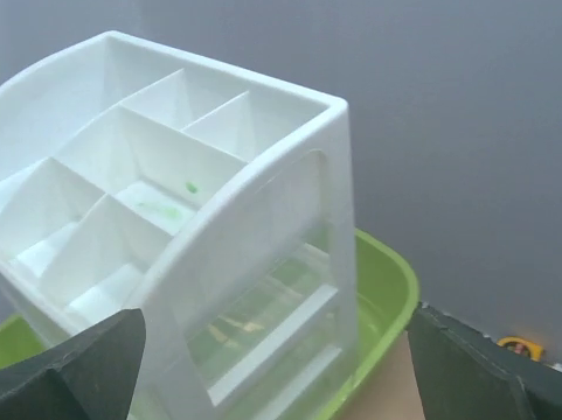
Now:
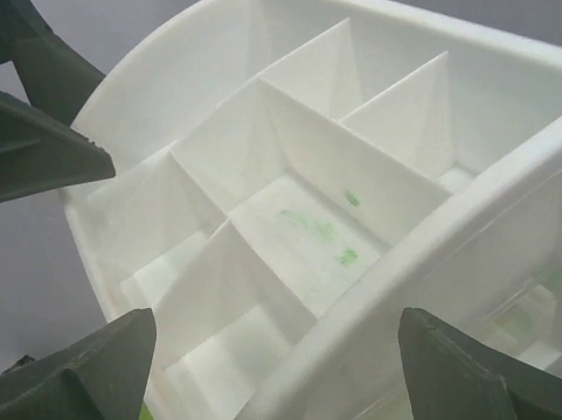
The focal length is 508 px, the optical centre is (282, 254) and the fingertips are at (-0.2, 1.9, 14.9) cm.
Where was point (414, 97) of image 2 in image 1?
[230, 118]
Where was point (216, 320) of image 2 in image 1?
[96, 276]
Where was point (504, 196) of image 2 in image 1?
[275, 160]
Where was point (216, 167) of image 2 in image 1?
[88, 169]
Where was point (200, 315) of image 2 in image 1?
[82, 274]
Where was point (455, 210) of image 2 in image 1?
[250, 170]
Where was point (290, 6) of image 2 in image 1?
[136, 58]
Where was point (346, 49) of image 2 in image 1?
[182, 89]
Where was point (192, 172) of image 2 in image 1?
[71, 168]
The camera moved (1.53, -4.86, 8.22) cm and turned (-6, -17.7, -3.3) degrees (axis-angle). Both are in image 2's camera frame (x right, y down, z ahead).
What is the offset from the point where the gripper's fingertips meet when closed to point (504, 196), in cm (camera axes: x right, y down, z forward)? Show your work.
Same point in image 1: (275, 160)
Lens distortion: small
Corrected for the turn = (275, 160) rotated by (6, 17.7, 3.3) degrees = (446, 102)
Parallax in y = 102 - 196 = -94 px
Pixels from centre = 102 - 254 = -152 px
Depth = (focal length * move down - pixels from centre * move ahead) / parallax = (508 * (-4.86) - (-152) * 8.22) / (-94) = (-2468.88 - (-1249.44)) / (-94) = -1219.44 / (-94) = 13.0 cm
Right of the camera = (x - centre x) * depth / focal length = (504 - 282) * 13.0 / 508 = 5.7 cm
Down from the camera = (y - centre y) * depth / focal length = (196 - 254) * 13.0 / 508 = -1.5 cm
From the fingertips = (right, down, depth) - fingertips = (5.7, -1.5, 13.0) - (-0.2, 1.9, 14.9) = (5.9, -3.4, -1.9) cm
Between the fingers? no
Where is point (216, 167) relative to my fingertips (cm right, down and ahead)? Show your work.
Same point in image 1: (88, 169)
Lens distortion: small
Corrected for the turn = (88, 169) rotated by (6, 17.7, 3.3) degrees = (258, 114)
Parallax in y = 114 - 167 = -53 px
Pixels from centre = 114 - 254 = -140 px
Depth = (focal length * move down - pixels from centre * move ahead) / parallax = (508 * (-4.86) - (-140) * 8.22) / (-53) = (-2468.88 - (-1150.8)) / (-53) = -1318.08 / (-53) = 24.9 cm
Right of the camera = (x - centre x) * depth / focal length = (216 - 282) * 24.9 / 508 = -3.2 cm
Down from the camera = (y - centre y) * depth / focal length = (167 - 254) * 24.9 / 508 = -4.3 cm
From the fingertips = (right, down, depth) - fingertips = (-3.2, -4.3, 24.9) - (-0.2, 1.9, 14.9) = (-3.0, -6.2, 10.0) cm
Between the fingers? no
